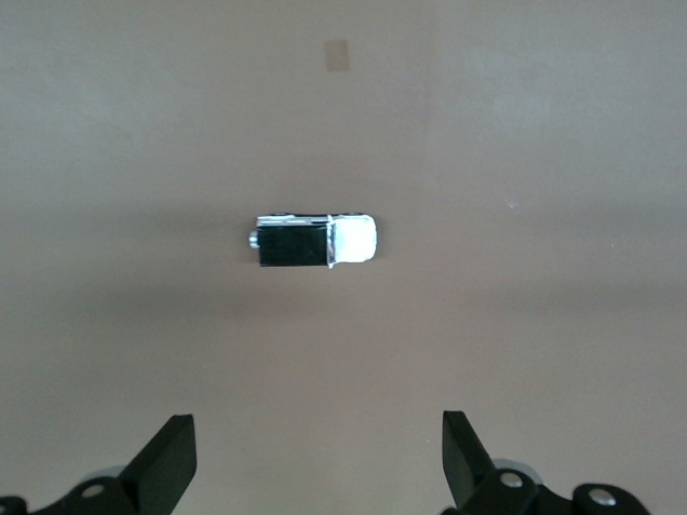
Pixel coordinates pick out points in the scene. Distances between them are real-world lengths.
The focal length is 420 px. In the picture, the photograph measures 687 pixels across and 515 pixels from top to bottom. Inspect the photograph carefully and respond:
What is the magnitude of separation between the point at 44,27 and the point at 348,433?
561 mm

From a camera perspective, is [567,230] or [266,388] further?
[266,388]

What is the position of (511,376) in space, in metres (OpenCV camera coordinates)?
(0.211, 0.149, 0.519)

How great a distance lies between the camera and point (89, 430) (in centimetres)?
53.8

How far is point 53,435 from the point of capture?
21.24 inches

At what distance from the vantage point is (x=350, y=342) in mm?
508

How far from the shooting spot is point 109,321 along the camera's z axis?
499mm

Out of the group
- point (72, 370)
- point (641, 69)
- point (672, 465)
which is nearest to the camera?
point (641, 69)

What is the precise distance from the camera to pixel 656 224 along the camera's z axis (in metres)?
0.470

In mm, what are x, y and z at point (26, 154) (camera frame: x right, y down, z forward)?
(-339, -110, 449)

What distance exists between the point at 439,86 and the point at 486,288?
232 millimetres

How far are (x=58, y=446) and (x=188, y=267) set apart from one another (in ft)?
1.022

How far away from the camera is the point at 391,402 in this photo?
529mm

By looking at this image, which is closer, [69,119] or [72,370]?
[69,119]

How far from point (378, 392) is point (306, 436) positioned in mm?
114

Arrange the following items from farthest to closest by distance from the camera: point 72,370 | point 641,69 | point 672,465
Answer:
1. point 672,465
2. point 72,370
3. point 641,69

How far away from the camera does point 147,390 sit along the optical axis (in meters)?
0.524

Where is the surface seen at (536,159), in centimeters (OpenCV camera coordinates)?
(21.0, -10.7, 45.2)

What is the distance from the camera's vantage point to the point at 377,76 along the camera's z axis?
0.430 m

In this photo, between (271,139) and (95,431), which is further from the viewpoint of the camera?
(95,431)

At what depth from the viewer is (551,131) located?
1.457ft

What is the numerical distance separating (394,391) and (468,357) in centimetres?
10.1

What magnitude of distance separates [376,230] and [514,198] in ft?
0.517
